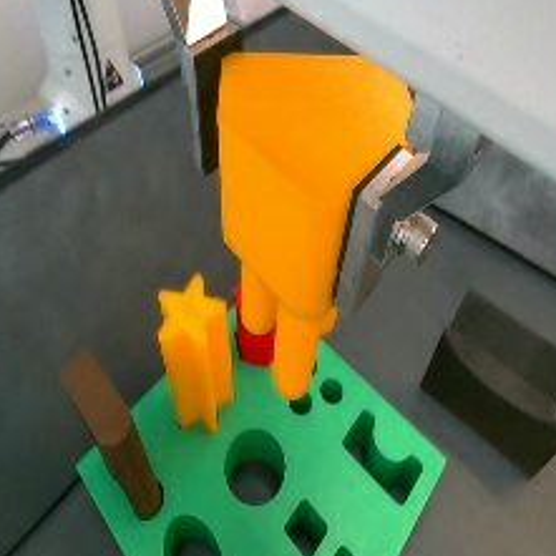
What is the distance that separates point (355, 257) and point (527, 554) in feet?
1.184

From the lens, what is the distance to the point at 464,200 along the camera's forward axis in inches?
22.83

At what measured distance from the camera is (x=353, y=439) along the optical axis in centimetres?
38.6

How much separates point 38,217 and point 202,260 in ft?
0.568

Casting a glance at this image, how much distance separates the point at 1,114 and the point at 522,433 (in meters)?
0.879

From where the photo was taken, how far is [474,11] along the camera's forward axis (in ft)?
0.215

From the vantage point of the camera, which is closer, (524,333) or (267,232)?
(267,232)

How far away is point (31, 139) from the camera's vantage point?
57.6 cm

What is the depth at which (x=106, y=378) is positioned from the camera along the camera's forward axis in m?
0.260

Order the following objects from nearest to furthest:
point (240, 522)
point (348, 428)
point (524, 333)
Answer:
point (240, 522) < point (348, 428) < point (524, 333)

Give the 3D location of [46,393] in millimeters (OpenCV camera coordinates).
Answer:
(-218, 82, 354)

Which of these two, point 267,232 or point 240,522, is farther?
point 240,522

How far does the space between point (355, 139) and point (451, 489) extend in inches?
13.71

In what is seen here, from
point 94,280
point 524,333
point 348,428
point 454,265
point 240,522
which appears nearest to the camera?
point 240,522

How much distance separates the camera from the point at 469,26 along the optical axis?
0.219 feet

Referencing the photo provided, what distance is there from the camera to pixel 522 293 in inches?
20.56

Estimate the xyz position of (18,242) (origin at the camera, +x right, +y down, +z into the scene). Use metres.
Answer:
(-0.239, -0.025, 0.348)

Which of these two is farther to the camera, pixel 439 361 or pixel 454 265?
pixel 454 265

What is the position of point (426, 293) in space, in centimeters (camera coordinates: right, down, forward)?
(19.0, 1.5, 51.7)

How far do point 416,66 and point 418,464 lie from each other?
12.88 inches

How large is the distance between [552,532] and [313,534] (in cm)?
22.1

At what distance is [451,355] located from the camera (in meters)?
0.395

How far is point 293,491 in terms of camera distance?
0.327 m
